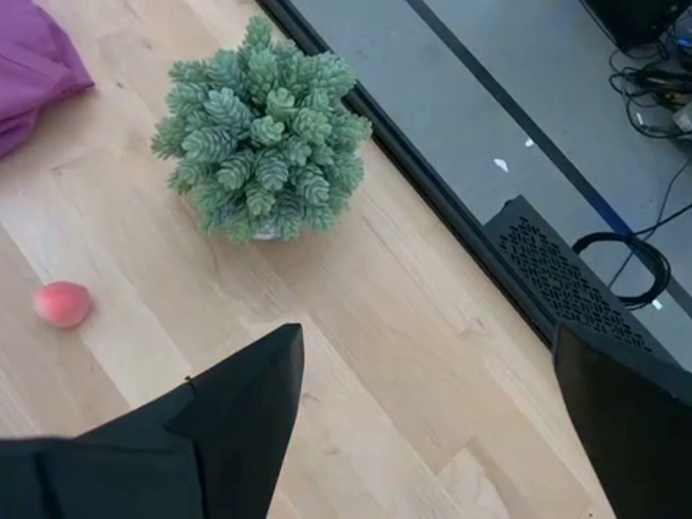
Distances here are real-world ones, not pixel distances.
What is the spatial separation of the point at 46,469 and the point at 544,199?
170.4 cm

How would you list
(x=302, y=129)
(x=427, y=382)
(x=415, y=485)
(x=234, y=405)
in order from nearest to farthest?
(x=234, y=405)
(x=302, y=129)
(x=415, y=485)
(x=427, y=382)

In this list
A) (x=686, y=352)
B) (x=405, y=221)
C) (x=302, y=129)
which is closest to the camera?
(x=302, y=129)

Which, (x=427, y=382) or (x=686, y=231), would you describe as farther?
(x=686, y=231)

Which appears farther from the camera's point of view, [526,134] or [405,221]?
[526,134]

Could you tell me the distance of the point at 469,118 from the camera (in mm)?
1633

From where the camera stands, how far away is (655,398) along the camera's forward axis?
6.8 cm

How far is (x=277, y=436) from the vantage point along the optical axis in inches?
3.52

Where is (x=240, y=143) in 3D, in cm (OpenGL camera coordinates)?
(-6.8, 7.6, -31.4)

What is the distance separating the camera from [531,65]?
1798 millimetres

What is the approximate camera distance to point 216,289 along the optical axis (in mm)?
395

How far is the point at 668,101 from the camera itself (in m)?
1.83

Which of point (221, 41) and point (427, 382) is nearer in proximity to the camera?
point (427, 382)

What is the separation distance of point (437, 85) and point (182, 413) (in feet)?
5.75

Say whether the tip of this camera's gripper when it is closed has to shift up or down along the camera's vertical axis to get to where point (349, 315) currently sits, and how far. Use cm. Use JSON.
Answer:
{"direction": "down", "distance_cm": 2.9}

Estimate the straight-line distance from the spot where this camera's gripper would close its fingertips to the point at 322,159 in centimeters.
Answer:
23.8

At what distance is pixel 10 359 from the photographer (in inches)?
13.66

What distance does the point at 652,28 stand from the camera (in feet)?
6.04

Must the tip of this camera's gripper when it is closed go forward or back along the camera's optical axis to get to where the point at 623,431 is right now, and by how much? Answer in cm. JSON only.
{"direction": "back", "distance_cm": 3.2}

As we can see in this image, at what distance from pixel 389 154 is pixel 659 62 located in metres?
2.09

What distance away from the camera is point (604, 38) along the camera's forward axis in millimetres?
1959

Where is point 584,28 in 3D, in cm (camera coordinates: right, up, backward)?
(103.6, 100.6, -195.7)

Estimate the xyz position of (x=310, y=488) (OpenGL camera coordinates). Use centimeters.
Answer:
(-2.6, -17.1, -35.3)

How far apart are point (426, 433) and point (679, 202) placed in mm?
1818

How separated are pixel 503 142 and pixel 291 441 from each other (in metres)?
1.50

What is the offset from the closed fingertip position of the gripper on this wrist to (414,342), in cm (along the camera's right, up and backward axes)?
(4.1, -5.4, -30.3)
